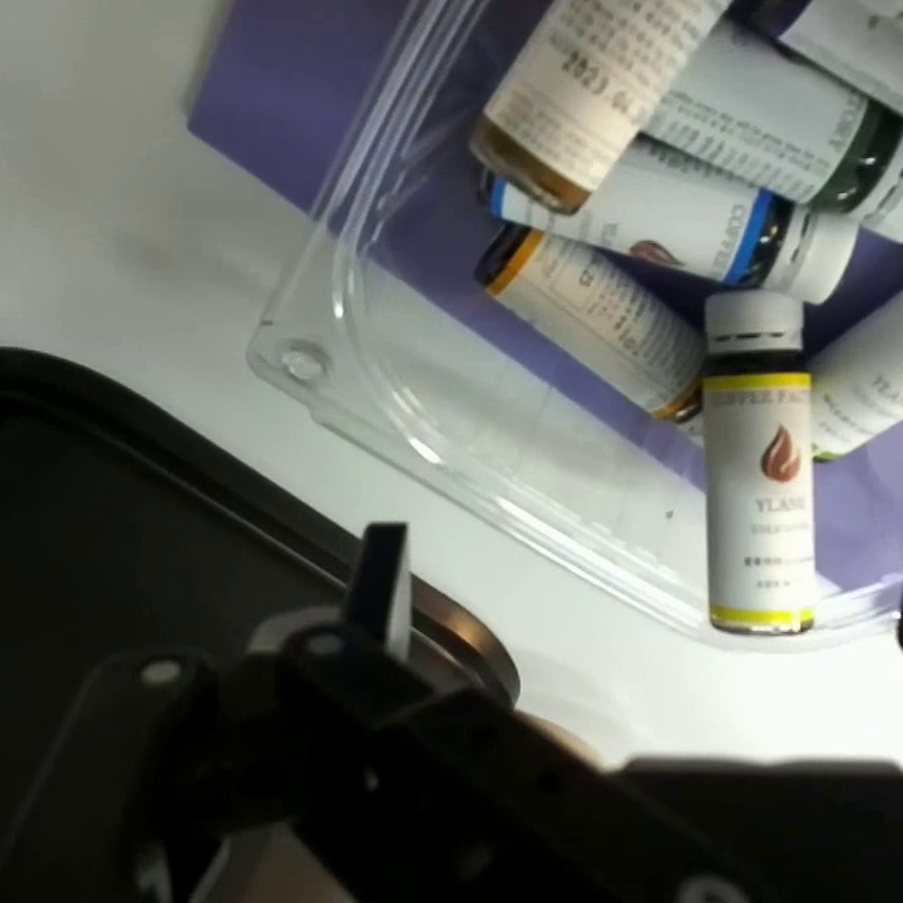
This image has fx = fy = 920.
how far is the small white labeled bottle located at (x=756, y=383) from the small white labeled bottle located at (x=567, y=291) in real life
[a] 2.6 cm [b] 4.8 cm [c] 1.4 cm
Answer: [b] 4.8 cm
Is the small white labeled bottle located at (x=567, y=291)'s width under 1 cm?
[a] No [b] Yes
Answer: [a] No
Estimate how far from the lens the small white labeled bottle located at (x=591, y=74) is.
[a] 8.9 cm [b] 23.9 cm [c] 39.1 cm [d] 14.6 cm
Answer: [d] 14.6 cm
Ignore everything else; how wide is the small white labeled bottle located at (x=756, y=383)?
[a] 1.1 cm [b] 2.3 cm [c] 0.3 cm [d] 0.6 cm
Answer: [b] 2.3 cm
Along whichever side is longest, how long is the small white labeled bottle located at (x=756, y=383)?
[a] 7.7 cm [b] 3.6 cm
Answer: [a] 7.7 cm
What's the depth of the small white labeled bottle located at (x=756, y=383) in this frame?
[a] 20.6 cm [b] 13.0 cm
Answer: [a] 20.6 cm
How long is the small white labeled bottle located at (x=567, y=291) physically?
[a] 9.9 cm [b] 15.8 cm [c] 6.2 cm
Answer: [c] 6.2 cm
